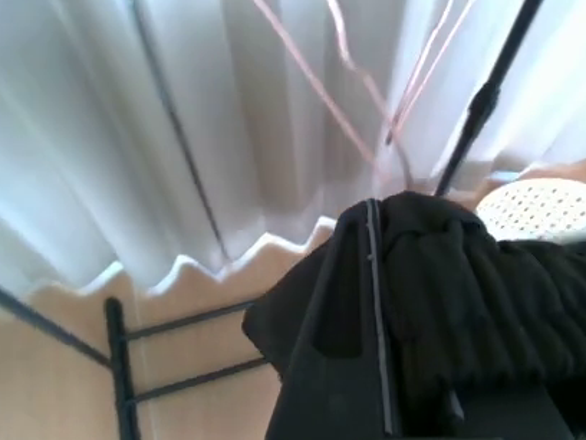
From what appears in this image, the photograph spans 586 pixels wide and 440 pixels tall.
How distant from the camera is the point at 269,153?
105.5 cm

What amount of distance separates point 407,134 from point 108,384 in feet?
3.252

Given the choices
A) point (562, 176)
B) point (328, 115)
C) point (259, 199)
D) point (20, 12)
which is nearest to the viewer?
point (20, 12)

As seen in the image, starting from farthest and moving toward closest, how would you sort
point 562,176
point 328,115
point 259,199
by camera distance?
point 562,176, point 259,199, point 328,115

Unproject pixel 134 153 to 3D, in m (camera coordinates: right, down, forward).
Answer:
(-0.303, -0.129, 0.964)

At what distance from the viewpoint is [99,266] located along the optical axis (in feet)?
4.232

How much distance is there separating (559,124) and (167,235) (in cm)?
110.9

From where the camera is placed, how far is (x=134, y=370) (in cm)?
126.0

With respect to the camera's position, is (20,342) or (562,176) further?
(562,176)

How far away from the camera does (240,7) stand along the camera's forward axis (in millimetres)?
735

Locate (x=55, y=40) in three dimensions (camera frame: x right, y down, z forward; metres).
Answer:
(-0.333, -0.253, 0.722)

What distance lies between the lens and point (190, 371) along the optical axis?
1251mm

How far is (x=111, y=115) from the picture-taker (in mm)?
877

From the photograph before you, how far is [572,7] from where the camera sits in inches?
34.17

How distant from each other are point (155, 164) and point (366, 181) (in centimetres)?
53.4

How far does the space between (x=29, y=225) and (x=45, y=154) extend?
234 mm

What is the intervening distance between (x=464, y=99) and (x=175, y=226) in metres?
0.760

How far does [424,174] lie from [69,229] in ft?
2.963

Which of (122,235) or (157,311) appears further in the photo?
(157,311)

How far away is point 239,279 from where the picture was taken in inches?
54.33

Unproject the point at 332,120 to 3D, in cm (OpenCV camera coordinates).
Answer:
(9.2, -22.3, 105.8)

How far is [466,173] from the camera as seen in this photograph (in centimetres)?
137.9
